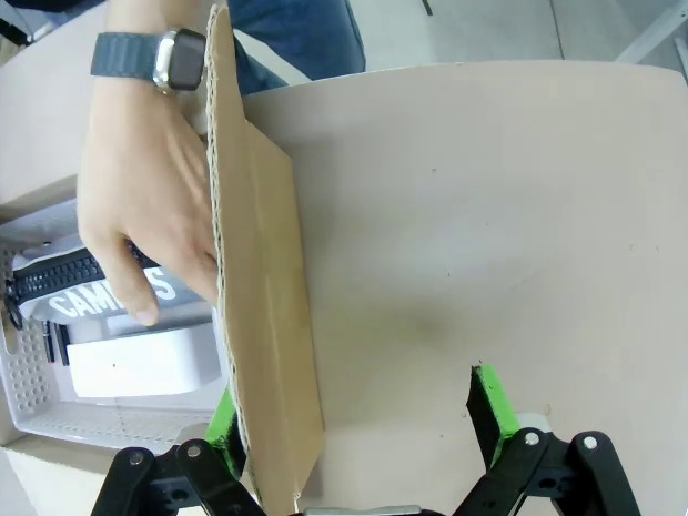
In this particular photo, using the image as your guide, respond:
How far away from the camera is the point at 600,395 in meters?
0.29

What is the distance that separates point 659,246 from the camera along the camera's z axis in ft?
0.93

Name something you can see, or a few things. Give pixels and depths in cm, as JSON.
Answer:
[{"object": "case", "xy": [112, 367], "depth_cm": 29.3}]

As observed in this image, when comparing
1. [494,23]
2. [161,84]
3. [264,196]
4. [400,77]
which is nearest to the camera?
[161,84]

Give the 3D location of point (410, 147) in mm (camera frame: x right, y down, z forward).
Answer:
(54, -91, 317)

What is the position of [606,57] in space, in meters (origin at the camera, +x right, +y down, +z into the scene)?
(0.909, -0.704, 1.057)

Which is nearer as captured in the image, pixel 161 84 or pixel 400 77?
pixel 161 84

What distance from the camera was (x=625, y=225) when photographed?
29.0 cm

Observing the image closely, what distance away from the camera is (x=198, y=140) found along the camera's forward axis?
222mm

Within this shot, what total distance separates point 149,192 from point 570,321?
1.071 feet

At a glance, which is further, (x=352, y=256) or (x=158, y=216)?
(x=352, y=256)

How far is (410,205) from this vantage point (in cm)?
31.7

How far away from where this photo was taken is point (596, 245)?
29.4 cm

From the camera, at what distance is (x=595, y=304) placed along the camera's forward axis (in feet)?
0.97

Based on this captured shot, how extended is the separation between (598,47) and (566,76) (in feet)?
3.87

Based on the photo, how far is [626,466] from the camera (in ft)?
0.94

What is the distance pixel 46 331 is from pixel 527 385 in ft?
1.66

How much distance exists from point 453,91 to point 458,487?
34.9 cm
